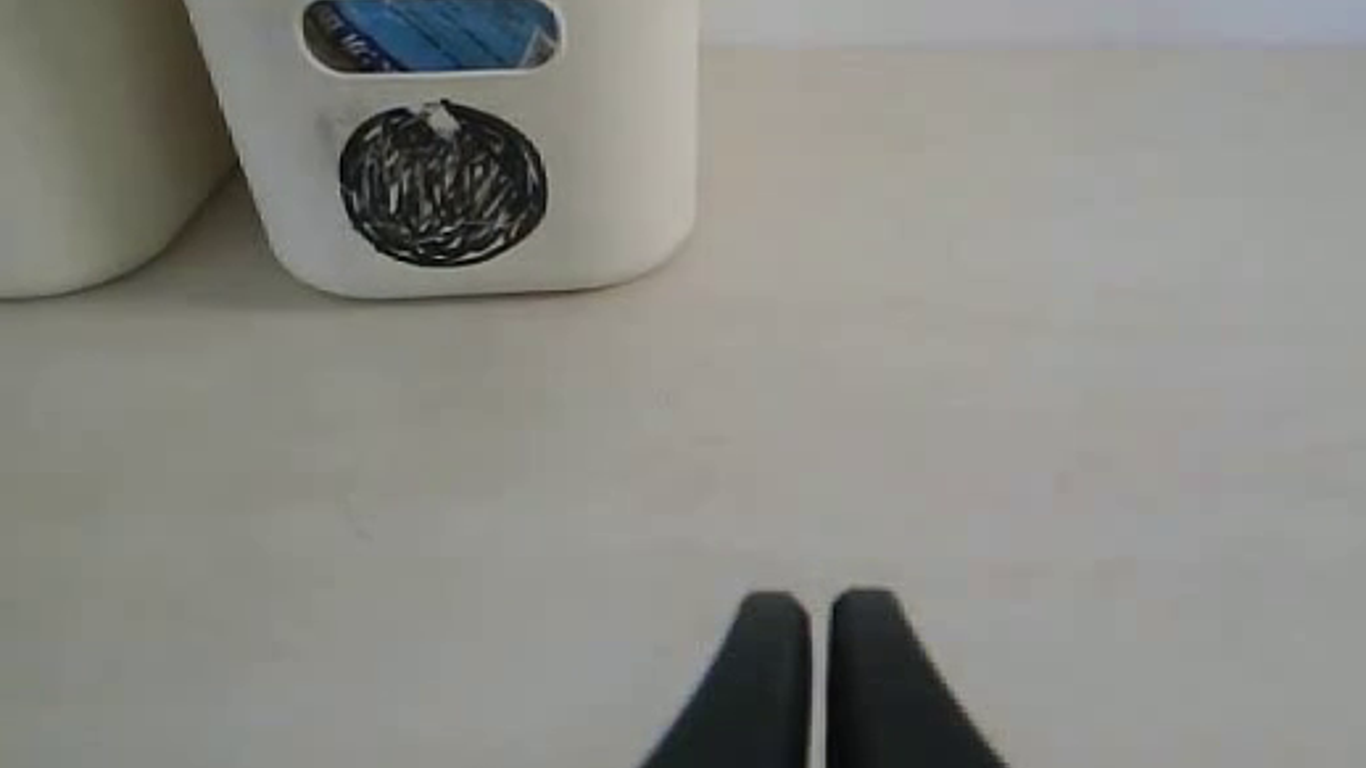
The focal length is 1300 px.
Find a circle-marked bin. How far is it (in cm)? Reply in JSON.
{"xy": [568, 151], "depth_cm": 43.6}
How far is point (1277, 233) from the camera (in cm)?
52.4
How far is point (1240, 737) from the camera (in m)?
0.322
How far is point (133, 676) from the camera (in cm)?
33.2
